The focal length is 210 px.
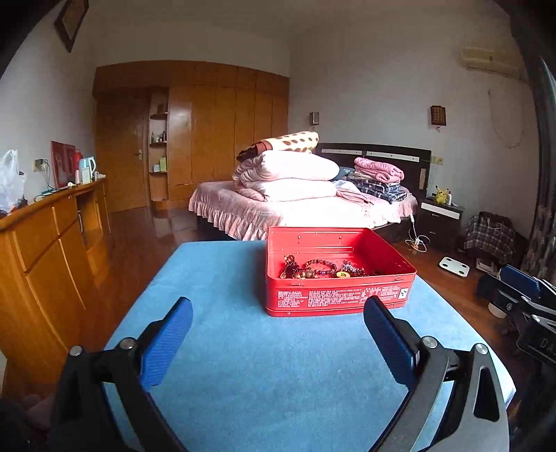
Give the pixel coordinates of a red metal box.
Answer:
[338,297]

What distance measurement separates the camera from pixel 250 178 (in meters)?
1.391

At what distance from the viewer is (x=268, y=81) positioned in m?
3.320

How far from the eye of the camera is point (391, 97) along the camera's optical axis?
6.900 ft

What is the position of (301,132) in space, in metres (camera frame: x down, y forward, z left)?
(-0.742, 1.395, -0.167)

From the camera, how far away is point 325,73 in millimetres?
2804

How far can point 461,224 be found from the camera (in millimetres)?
1636

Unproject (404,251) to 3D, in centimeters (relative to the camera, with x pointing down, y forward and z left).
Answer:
(14.1, 176.4, -119.1)

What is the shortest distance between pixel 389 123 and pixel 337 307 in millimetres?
2886

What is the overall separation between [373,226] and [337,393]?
1.572 metres

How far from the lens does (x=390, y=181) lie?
1.664 metres

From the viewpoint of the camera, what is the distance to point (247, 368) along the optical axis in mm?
217

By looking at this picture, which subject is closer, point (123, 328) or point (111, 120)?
point (123, 328)

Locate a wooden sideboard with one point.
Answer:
[45, 250]

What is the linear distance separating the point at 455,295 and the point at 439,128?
1.926m

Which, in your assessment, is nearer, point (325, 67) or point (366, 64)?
point (366, 64)

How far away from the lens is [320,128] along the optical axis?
10.610 ft

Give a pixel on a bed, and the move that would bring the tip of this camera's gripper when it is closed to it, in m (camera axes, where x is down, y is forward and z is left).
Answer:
[298,204], offset (-0.230, 1.164, -0.127)

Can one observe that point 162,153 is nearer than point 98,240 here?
No

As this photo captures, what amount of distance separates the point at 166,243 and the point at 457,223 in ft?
9.630
